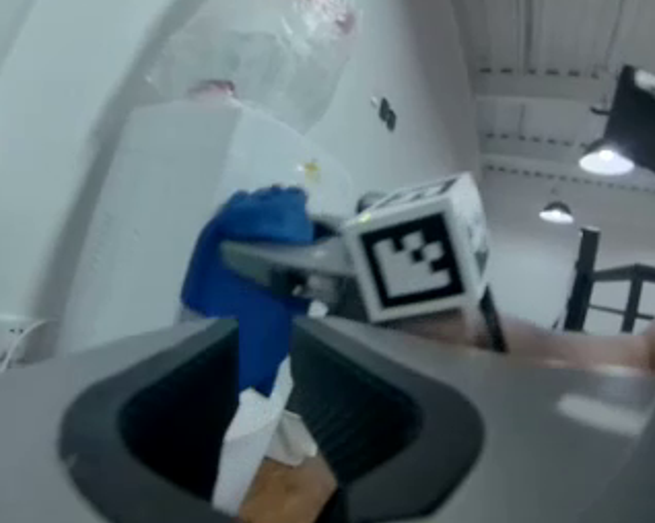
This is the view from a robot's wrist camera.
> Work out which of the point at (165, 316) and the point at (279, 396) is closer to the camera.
the point at (165, 316)
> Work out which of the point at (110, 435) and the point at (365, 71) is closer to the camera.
the point at (110, 435)
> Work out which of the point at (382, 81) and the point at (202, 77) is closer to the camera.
the point at (202, 77)
